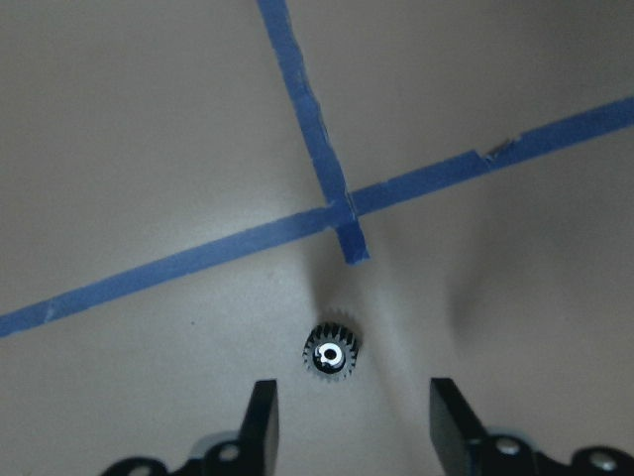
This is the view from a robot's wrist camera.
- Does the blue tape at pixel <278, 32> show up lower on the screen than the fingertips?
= No.
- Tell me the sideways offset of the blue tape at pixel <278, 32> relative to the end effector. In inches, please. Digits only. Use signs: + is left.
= 1
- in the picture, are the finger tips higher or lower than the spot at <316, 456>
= Higher.
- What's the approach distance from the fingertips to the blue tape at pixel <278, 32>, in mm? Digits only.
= 25
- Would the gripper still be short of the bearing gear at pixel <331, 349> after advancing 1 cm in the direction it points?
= Yes.
